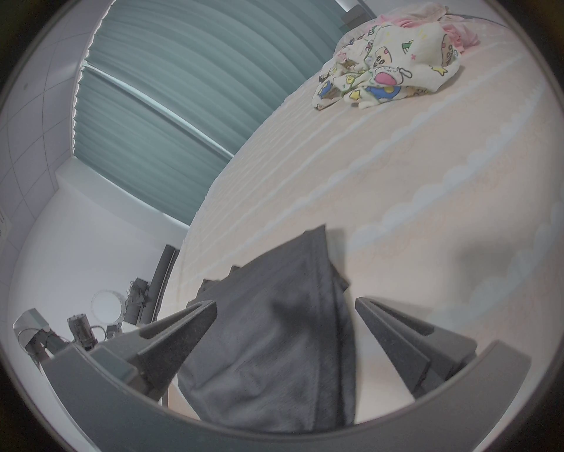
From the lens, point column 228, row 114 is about 119 cm away.
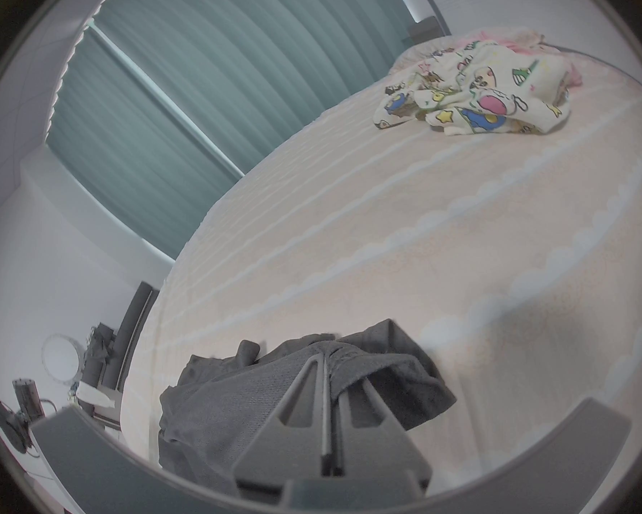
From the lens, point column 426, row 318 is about 10 cm away.
